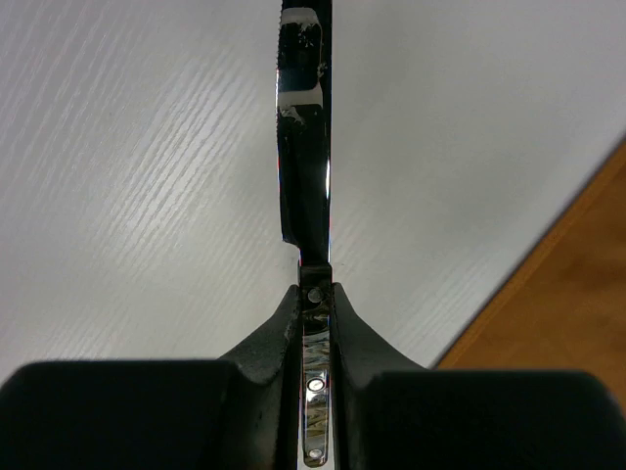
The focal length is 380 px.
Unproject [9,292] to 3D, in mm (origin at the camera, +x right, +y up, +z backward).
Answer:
(-155, -28, -190)

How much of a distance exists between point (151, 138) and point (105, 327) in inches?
4.15

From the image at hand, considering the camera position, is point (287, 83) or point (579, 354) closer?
point (287, 83)

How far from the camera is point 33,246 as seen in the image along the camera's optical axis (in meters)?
0.183

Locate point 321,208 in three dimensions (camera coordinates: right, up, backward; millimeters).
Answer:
(1, 10, -130)

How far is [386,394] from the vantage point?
3.3 cm

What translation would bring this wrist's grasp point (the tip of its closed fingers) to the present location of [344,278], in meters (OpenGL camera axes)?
(0.016, -0.004, -0.060)

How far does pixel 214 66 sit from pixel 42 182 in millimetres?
95

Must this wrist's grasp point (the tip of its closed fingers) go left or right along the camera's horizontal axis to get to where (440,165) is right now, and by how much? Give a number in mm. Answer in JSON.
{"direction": "right", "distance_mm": 63}

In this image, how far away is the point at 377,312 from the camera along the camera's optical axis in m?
0.219

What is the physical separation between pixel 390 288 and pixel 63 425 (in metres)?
0.193

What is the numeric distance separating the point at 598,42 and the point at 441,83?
0.253 ft

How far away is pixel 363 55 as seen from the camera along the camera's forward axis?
0.555 feet

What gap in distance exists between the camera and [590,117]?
191mm

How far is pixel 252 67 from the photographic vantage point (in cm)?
16.6

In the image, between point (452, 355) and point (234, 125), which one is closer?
point (234, 125)

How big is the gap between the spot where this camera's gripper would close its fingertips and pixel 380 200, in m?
0.067

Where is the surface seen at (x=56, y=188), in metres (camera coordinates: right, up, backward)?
(-0.121, 0.022, -0.175)

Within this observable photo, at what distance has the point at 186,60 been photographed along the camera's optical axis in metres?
0.162

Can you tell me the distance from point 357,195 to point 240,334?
0.101 m

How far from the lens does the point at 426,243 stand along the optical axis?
0.207 metres

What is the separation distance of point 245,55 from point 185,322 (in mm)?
138

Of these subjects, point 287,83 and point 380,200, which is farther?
point 380,200

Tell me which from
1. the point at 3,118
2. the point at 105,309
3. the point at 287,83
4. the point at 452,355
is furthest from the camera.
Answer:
the point at 452,355

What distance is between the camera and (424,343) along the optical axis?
0.231 meters

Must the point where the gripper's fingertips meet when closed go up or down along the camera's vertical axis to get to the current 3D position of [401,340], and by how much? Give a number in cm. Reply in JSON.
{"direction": "down", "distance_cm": 4.3}

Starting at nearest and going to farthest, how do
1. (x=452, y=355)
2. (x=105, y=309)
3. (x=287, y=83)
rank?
1. (x=287, y=83)
2. (x=105, y=309)
3. (x=452, y=355)
